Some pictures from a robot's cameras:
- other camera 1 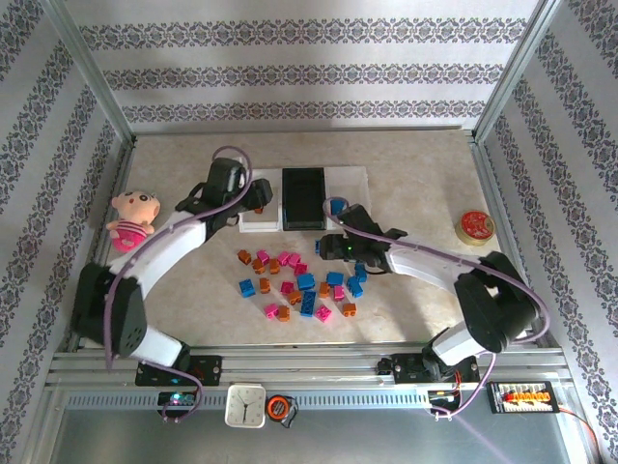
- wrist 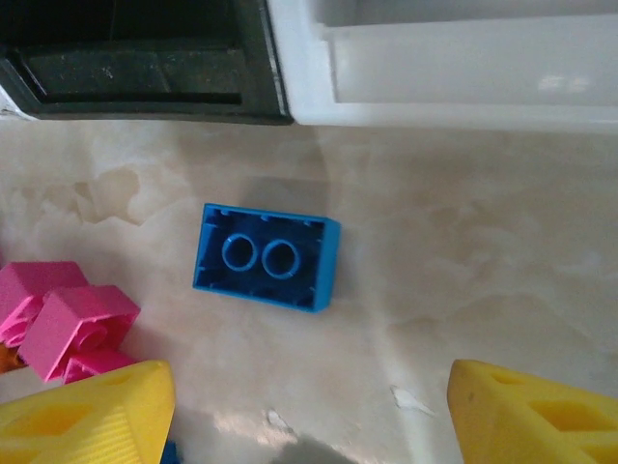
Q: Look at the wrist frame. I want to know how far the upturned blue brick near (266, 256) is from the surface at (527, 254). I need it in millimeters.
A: 89
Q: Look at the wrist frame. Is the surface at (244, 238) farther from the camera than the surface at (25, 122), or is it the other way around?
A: surface at (25, 122)
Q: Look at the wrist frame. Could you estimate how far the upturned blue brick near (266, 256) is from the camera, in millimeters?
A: 132
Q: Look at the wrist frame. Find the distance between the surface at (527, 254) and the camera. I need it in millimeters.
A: 127
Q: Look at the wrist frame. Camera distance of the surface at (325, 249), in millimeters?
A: 129
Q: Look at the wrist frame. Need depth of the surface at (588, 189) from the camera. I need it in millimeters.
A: 123
